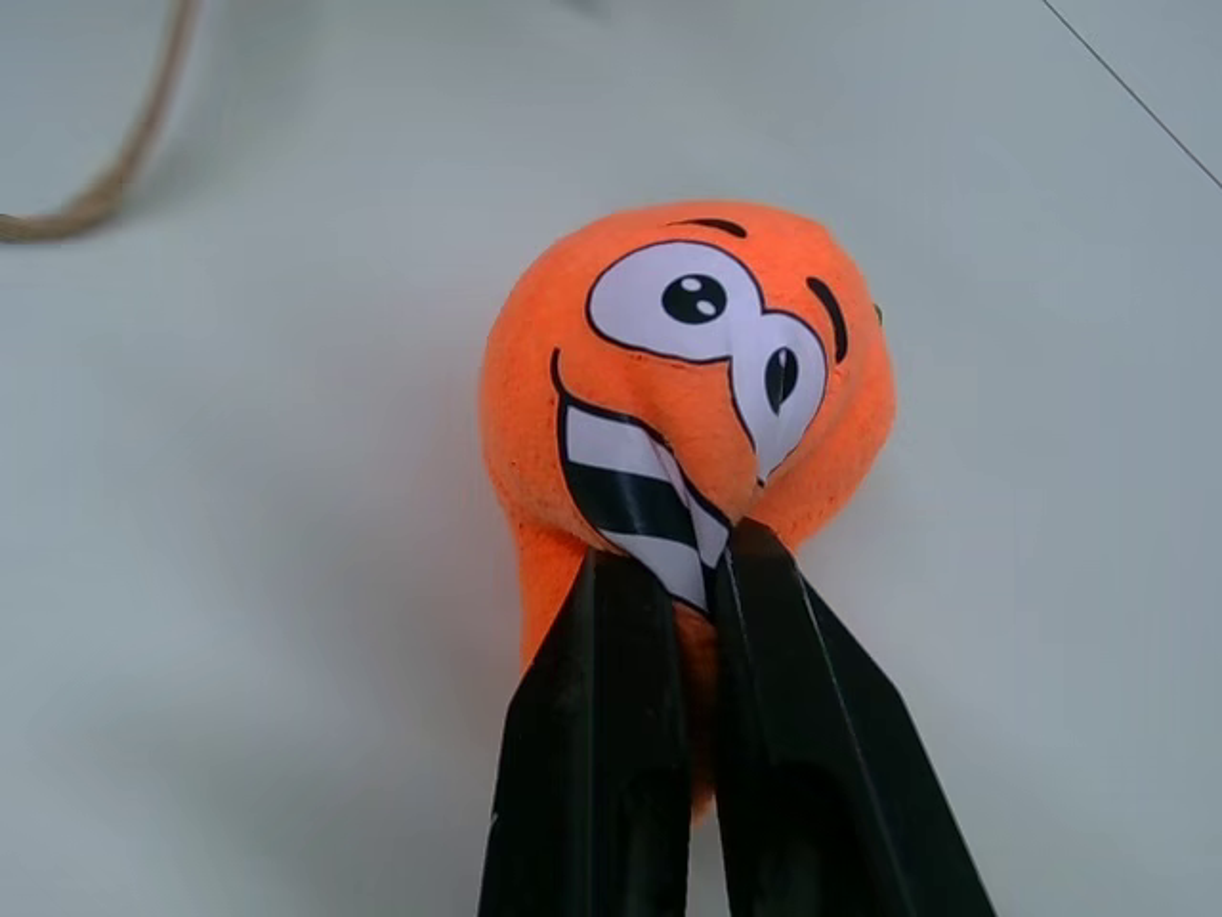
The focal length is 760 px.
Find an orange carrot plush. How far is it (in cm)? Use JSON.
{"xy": [684, 383], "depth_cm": 8.0}
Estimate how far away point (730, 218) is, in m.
0.09
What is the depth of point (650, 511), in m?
0.08
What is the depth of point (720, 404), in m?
0.08
